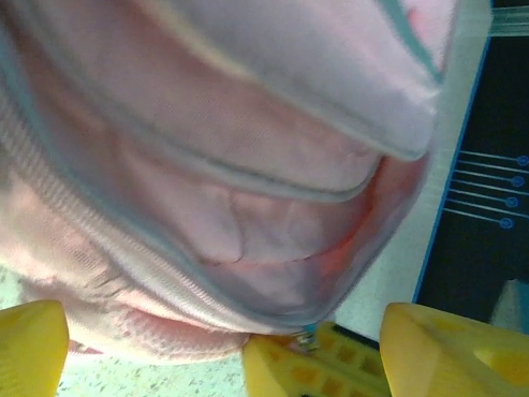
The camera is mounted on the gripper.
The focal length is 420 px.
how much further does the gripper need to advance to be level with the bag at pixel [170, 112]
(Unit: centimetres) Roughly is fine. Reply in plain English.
Only counting the approach direction, the bag at pixel [170, 112] is forward of the fingertip plane by 5 cm.
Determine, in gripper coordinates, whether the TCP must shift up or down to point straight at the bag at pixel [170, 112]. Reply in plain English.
To aim directly at the bag at pixel [170, 112], the end effector must shift, in its own frame, up.
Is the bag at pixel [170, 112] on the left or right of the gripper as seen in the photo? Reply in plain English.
The bag at pixel [170, 112] is positioned to the gripper's left.
